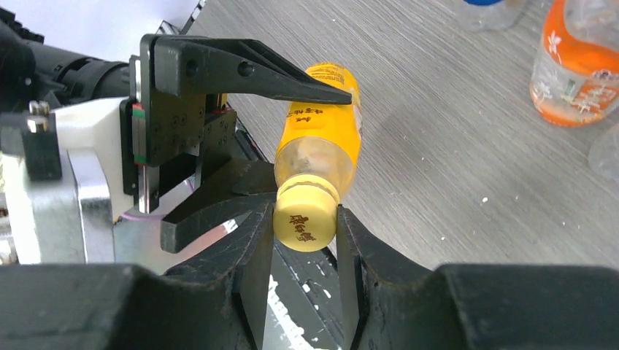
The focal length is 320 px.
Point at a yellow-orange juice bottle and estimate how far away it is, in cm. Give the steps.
Location: (319, 149)
Edges: (278, 147), (356, 167)
Size in pixels = √((356 - 278)² + (167 - 147)²) = 81 px
Actual size ≈ 4.6 cm
Distance from the camera = focal length × actual size / size in pixels = 320 × 4.6 / 81 = 18.2 cm
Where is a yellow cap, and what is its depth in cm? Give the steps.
Location: (308, 198)
Edges: (301, 250), (310, 175)
Size in pixels = √((310 - 301)² + (250 - 175)²) = 76 px
Actual size ≈ 3.5 cm
Distance from the camera = focal length × actual size / size in pixels = 320 × 3.5 / 76 = 14.7 cm
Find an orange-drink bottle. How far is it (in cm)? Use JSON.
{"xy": [592, 76], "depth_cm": 18.2}
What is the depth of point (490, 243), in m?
0.334
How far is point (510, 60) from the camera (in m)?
0.333
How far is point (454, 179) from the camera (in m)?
0.356
